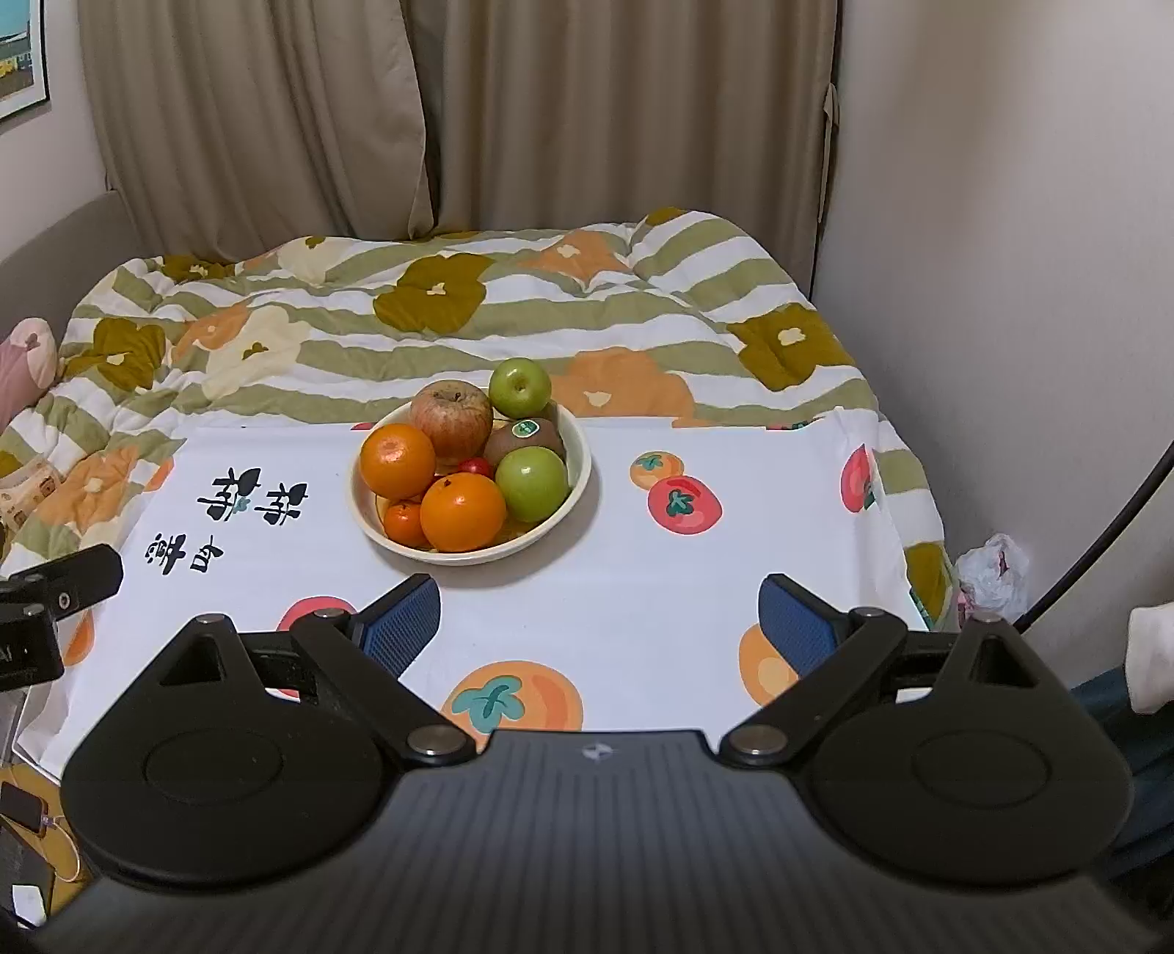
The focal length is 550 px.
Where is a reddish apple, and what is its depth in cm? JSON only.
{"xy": [450, 417], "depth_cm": 41.8}
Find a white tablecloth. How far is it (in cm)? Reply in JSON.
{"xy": [660, 587], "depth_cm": 37.7}
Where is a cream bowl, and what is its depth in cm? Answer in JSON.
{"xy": [580, 470], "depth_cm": 42.1}
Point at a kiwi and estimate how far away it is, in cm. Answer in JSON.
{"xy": [525, 439], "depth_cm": 42.7}
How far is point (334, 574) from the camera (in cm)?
37.9
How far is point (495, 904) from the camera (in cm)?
3.4
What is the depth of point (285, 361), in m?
0.90
